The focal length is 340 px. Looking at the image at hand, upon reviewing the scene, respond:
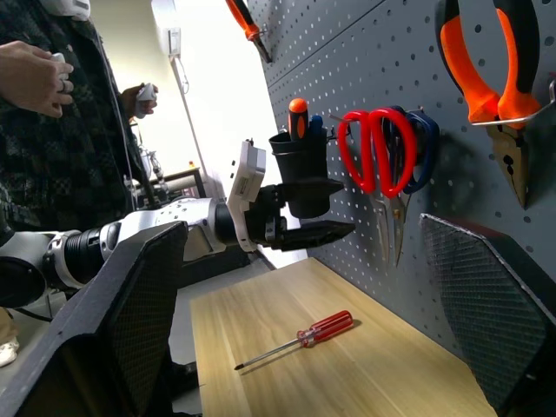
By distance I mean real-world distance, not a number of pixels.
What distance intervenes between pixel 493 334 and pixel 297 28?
1.825 ft

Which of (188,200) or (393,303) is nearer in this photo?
(188,200)

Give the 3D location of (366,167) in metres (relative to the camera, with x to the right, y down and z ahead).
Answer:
(0.099, -0.044, 0.368)

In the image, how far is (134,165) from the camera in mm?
1031

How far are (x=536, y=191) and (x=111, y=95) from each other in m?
1.03

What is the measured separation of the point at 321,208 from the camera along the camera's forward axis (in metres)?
0.49

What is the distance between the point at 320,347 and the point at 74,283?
31.5 cm

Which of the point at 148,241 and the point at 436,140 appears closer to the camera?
the point at 148,241

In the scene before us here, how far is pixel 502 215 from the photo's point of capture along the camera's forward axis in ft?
0.90

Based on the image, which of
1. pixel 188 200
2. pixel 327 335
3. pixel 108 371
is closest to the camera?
pixel 108 371

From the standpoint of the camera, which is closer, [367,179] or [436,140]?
[436,140]

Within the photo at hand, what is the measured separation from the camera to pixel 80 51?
0.94 m

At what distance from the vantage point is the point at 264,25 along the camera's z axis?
0.66 meters

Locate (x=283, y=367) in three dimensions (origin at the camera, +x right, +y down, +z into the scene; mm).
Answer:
(13, 208, 444)

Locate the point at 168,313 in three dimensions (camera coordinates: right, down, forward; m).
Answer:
(-0.026, 0.026, 0.083)

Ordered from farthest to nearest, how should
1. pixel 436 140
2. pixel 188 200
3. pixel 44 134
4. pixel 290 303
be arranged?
pixel 44 134, pixel 290 303, pixel 188 200, pixel 436 140

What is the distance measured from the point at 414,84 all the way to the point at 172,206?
0.28 metres

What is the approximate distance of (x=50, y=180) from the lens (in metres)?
0.87

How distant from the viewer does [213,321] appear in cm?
61.5

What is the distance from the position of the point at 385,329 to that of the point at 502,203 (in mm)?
258

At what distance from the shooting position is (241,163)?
292 mm

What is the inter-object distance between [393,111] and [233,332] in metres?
0.42

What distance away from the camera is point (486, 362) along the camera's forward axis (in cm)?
7.5
